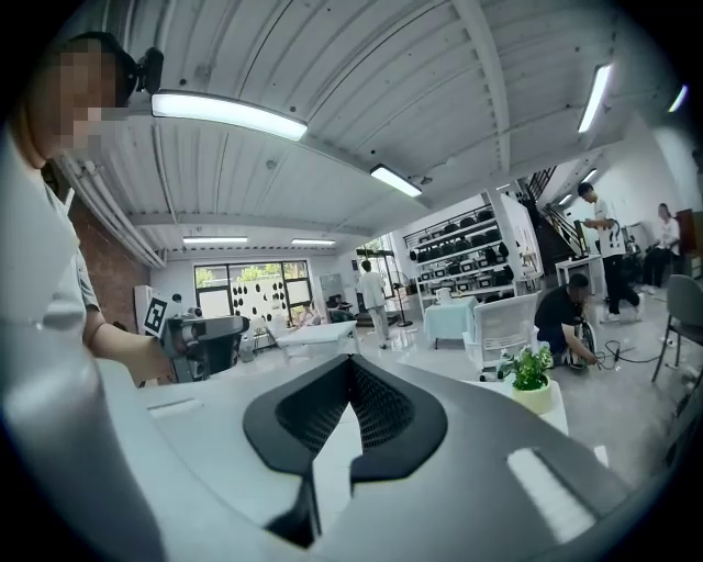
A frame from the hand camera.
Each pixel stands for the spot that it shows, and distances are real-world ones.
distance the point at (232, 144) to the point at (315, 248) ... 442 centimetres
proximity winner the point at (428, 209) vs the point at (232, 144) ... The point at (232, 144)
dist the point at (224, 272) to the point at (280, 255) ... 176 centimetres
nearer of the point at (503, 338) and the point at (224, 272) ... The point at (503, 338)
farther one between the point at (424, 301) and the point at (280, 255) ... The point at (280, 255)
